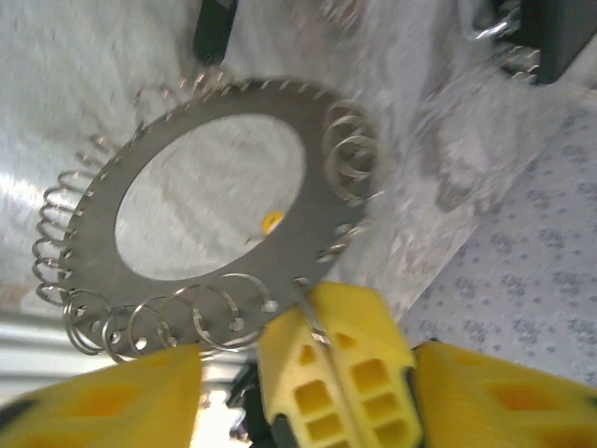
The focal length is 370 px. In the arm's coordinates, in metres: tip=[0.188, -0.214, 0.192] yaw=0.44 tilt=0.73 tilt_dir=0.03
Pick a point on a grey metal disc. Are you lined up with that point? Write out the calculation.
Grey metal disc: pixel (284, 257)
Going straight down, the gripper lands at: (240, 284)
Error right in the image ≈ 0.016 m
Error up in the image ≈ 0.004 m
Image right, in the arm's axes = (cos(yaw), sin(yaw)) = (cos(0.44), sin(0.44)) = (0.905, 0.426)
Image up, in the arm's axes = (-sin(yaw), cos(yaw)) = (-0.426, 0.905)
Move = error right × image right + error up × image up = 0.016 × (0.905, 0.426) + 0.004 × (-0.426, 0.905) = (0.013, 0.010) m
Goal = tip + move = (0.188, -0.214) + (0.013, 0.010) = (0.201, -0.204) m
Distance to move = √(0.013² + 0.010²) = 0.016 m
Lined up (within 0.02 m)? 0.016 < 0.02, so yes
